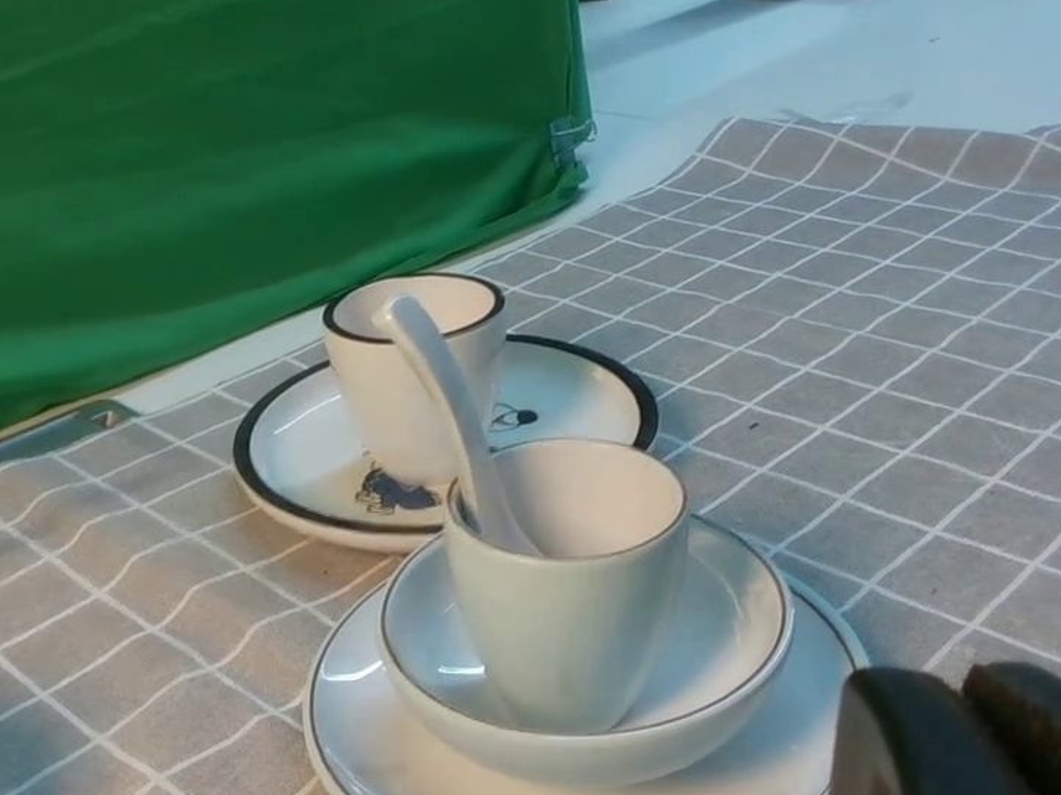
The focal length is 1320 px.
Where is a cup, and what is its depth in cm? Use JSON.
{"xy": [563, 609], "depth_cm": 37.6}
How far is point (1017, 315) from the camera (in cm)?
69.3
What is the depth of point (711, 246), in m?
0.824
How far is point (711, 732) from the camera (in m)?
0.369
